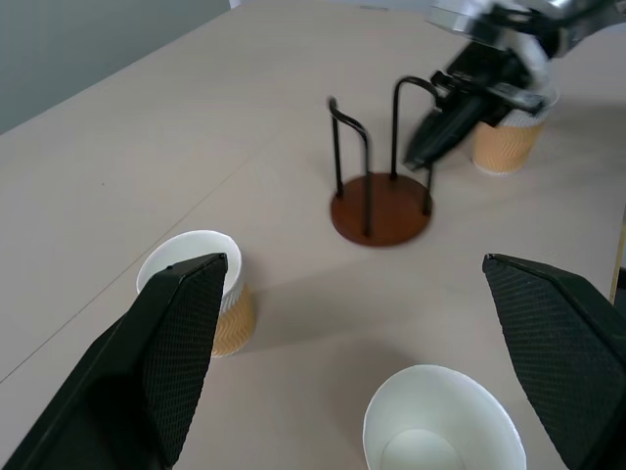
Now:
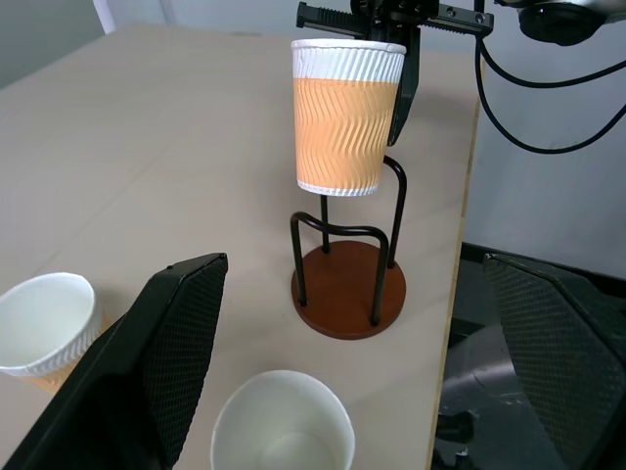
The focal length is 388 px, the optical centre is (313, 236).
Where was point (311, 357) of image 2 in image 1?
[442, 355]
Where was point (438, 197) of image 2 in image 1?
[597, 197]
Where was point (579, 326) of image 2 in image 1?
on the gripper
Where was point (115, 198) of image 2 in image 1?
[242, 166]
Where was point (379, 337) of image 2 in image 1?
hidden
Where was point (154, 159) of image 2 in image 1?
[279, 130]
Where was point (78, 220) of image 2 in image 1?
[207, 184]
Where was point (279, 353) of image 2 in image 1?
[406, 344]
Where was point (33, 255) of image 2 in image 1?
[167, 212]
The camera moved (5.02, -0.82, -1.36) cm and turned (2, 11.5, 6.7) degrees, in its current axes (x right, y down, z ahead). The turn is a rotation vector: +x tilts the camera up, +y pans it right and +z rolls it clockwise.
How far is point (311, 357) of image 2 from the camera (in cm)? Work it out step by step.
Match in image 1: (442, 355)
Lens distortion: small
Corrected for the turn = (442, 355) rotated by (-2, -11.5, -6.7) degrees = (374, 353)
Disparity in x = 374 − 311 = 63 px
Pixels from centre = 374 − 313 = 61 px
Depth = (focal length × move right − pixels from centre × move ahead) ÷ disparity = (388 × 5.02 − 61 × (-1.36)) ÷ 63 = (1947.76 − (-82.96)) ÷ 63 = 2030.72 ÷ 63 = 32.2 cm
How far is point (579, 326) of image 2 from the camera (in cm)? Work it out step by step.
Match in image 1: it moves with the camera, so can't triangulate
Estimated depth ≈ 6.7 cm
